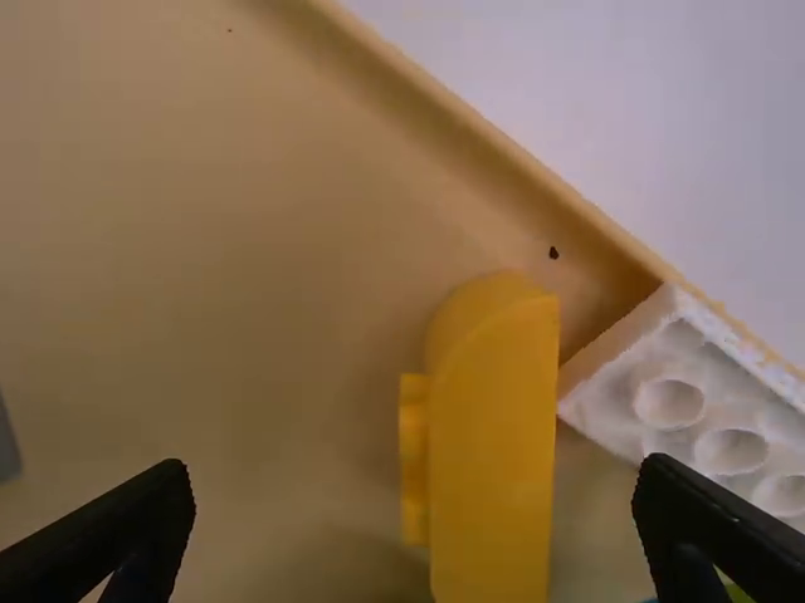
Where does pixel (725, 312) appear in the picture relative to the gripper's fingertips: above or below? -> above
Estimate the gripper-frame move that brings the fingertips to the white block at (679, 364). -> 0.049 m to the right, 0.023 m up, 0.007 m forward
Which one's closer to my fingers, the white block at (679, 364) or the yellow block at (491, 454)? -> the yellow block
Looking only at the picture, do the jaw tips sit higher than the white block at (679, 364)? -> no
